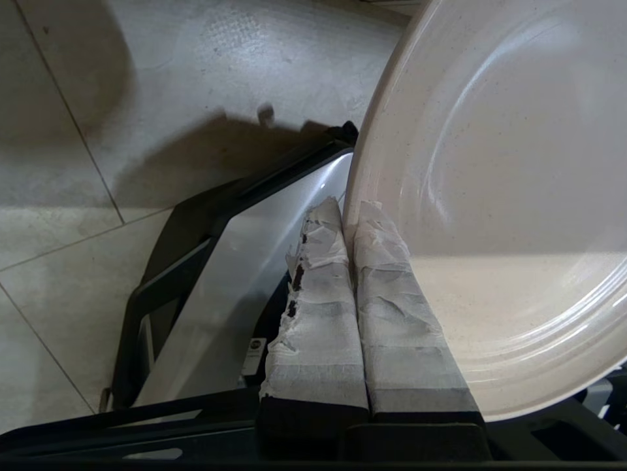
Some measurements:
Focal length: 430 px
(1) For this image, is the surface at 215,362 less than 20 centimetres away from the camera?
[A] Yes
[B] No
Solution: B
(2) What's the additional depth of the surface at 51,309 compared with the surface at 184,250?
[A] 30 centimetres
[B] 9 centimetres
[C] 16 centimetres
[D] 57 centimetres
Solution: C
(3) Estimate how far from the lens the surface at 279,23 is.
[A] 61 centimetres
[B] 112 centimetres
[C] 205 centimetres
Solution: A
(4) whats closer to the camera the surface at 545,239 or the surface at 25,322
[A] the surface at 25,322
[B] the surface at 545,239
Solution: B
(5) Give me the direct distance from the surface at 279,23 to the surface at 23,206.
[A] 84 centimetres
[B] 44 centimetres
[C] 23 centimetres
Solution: B
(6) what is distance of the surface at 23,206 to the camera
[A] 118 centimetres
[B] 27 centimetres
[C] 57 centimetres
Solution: C
